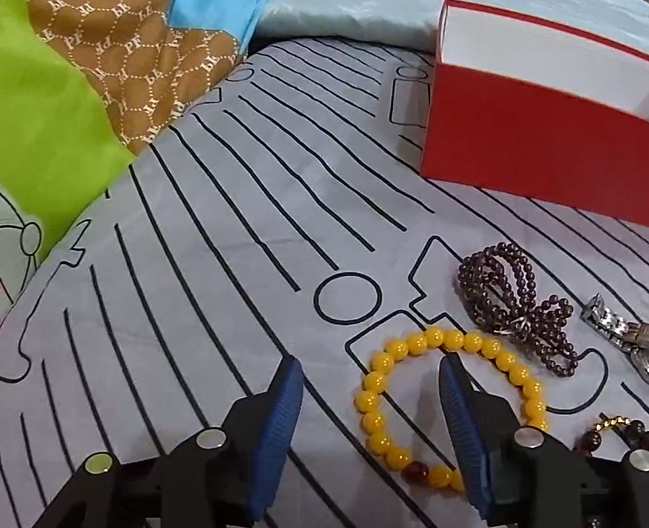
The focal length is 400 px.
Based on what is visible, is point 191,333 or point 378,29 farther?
point 378,29

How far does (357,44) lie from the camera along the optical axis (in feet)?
1.11

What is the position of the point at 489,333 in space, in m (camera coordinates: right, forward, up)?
(0.063, 0.142, -0.027)

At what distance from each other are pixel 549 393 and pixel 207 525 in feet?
0.41

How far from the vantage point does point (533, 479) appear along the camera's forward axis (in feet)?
0.19

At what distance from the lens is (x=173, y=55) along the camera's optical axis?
1.040 feet

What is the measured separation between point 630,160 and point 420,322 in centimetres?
13.9

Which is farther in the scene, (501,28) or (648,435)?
(501,28)

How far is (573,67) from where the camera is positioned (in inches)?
10.56

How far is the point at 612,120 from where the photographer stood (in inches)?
5.50

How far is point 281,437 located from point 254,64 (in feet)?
1.05

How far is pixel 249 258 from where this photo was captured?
0.552 ft

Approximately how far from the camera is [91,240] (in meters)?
0.18

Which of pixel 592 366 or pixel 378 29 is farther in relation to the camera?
pixel 378 29

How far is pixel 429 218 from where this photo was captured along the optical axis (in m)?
0.18

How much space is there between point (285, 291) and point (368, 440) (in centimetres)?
6.7

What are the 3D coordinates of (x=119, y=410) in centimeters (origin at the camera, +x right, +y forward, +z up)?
(-7.7, 12.5, -5.3)

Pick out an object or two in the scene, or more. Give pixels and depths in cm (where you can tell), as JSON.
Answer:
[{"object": "open red box", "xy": [581, 158], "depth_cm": 16.2}, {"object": "yellow bead bracelet", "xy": [395, 351]}]
